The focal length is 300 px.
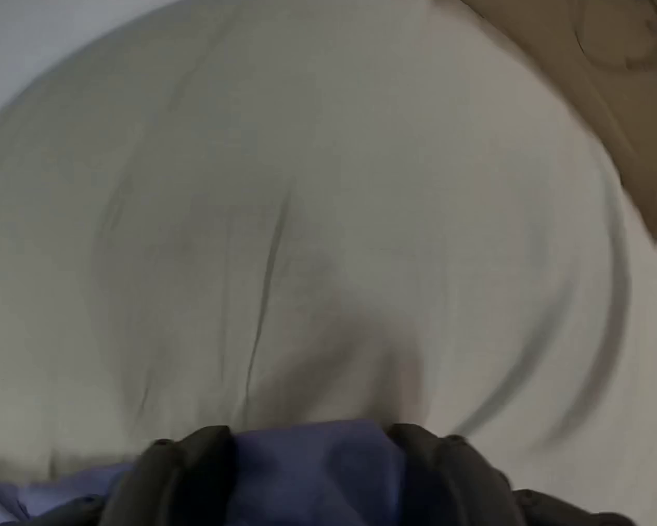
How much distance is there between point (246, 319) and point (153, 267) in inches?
1.95

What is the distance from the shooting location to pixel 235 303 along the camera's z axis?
0.353 feet

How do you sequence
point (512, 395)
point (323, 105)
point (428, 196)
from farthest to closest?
point (323, 105) > point (428, 196) > point (512, 395)

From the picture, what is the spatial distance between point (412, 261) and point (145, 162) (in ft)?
0.48

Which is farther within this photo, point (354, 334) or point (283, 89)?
point (283, 89)

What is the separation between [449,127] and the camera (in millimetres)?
146

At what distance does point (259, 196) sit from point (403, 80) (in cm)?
12.3

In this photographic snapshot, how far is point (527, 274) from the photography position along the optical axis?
112mm

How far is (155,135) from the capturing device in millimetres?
148

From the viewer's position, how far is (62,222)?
12.6 centimetres

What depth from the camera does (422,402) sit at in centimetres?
9.4

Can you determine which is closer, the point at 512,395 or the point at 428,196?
the point at 512,395

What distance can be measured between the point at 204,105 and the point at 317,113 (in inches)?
2.80

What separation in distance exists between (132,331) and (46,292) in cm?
7.0

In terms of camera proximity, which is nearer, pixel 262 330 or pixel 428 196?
pixel 262 330

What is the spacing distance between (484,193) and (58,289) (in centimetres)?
21.6

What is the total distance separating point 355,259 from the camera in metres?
0.11

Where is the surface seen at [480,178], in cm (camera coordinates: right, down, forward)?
(7.5, -4.3, 13.2)

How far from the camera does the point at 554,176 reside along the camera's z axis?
0.451ft

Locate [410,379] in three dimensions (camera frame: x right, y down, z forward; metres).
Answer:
(0.030, 0.041, 0.098)

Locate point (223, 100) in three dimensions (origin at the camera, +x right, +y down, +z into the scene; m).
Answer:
(-0.061, -0.101, 0.157)

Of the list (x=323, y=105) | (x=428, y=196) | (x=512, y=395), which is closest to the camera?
(x=512, y=395)

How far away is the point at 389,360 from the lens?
100 mm
